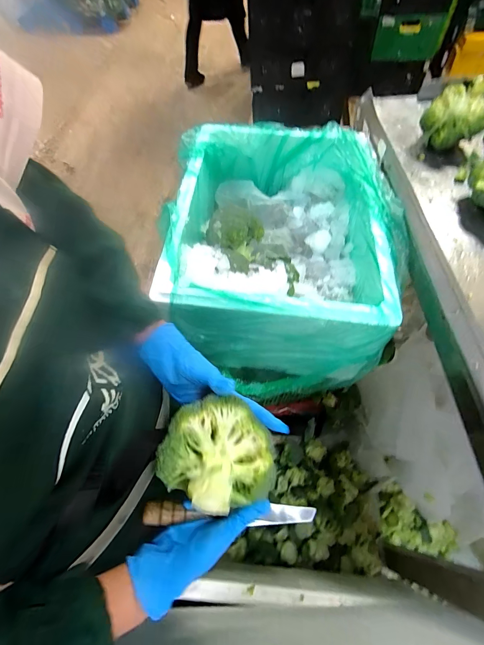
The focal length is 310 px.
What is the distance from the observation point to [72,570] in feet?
1.03

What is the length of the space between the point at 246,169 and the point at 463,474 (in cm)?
90.3

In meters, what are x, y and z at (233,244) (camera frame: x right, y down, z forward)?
(-0.018, -0.165, 0.648)

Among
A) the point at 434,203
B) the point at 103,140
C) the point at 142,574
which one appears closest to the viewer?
the point at 142,574

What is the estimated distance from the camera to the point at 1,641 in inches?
9.43

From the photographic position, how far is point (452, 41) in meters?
1.62

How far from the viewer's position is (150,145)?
7.793 ft

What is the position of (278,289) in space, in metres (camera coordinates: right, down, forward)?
(0.062, -0.057, 0.523)

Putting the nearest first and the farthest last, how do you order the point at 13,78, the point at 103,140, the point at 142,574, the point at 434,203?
the point at 13,78
the point at 142,574
the point at 434,203
the point at 103,140

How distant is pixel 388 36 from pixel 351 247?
1.53m

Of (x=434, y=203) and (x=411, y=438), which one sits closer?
(x=434, y=203)

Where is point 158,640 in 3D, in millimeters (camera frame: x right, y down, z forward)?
(-110, 419, 404)

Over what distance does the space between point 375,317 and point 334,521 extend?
0.57 m

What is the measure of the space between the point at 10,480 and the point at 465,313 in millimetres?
545

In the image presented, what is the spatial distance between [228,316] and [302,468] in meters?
0.58

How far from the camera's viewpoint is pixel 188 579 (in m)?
0.31

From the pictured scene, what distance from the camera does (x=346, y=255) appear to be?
0.69m

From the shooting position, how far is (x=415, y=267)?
53.9 centimetres

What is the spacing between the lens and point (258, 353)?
616mm

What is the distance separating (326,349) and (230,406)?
0.29 m

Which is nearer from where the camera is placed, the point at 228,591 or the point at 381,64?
the point at 228,591

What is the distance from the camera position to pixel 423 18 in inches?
53.35

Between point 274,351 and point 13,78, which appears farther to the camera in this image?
point 274,351
